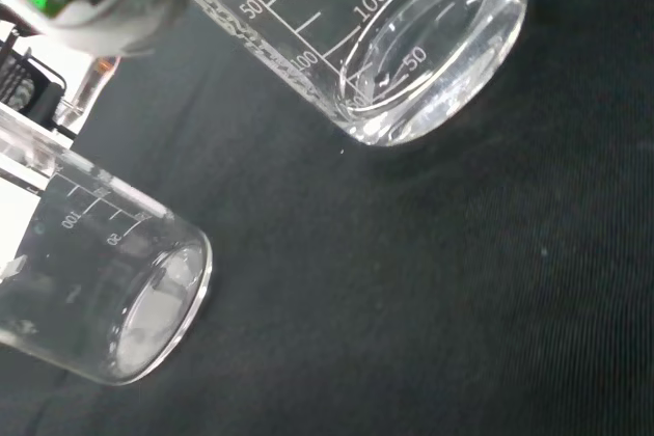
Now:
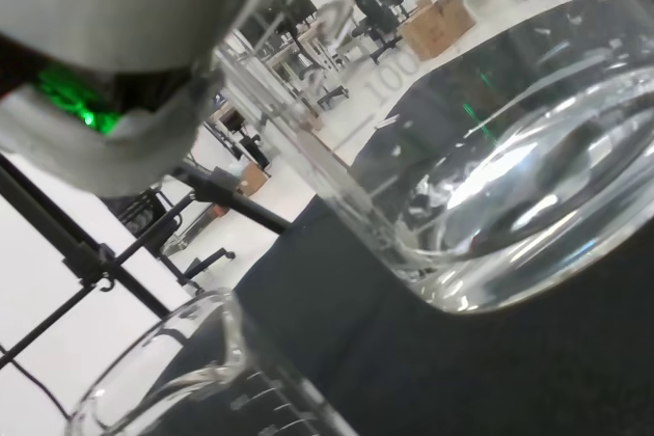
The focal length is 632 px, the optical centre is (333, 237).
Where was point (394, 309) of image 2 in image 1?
[215, 84]
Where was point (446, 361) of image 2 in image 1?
[252, 113]
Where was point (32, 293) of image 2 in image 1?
out of view
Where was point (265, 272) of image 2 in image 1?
[112, 94]
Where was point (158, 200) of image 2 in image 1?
[33, 67]
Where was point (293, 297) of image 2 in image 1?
[135, 107]
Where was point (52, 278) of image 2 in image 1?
out of view
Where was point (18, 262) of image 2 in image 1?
out of view
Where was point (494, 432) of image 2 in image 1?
[284, 158]
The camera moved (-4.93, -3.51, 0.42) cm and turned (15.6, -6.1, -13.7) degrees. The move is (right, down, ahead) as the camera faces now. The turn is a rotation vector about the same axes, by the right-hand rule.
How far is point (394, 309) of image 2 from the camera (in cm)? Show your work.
In image 1: (215, 84)
Lens distortion: small
Corrected for the turn = (215, 84) rotated by (-15.6, 6.1, 13.7) degrees = (304, 244)
Disparity in x = 304 − 394 = -90 px
Pixels from centre = 304 − 333 = -29 px
Depth = (focal length × move right − pixels from centre × move ahead) / disparity = (632 × (-4.93) − (-29) × 0.42) / (-90) = (-3115.76 − (-12.18)) / (-90) = -3103.58 / (-90) = 34.5 cm
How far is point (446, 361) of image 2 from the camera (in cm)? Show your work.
In image 1: (252, 113)
Lens distortion: small
Corrected for the turn = (252, 113) rotated by (-15.6, 6.1, 13.7) degrees = (331, 278)
Disparity in x = 331 − 446 = -115 px
Pixels from centre = 331 − 333 = -2 px
Depth = (focal length × move right − pixels from centre × move ahead) / disparity = (632 × (-4.93) − (-2) × 0.42) / (-115) = (-3115.76 − (-0.84)) / (-115) = -3114.92 / (-115) = 27.1 cm
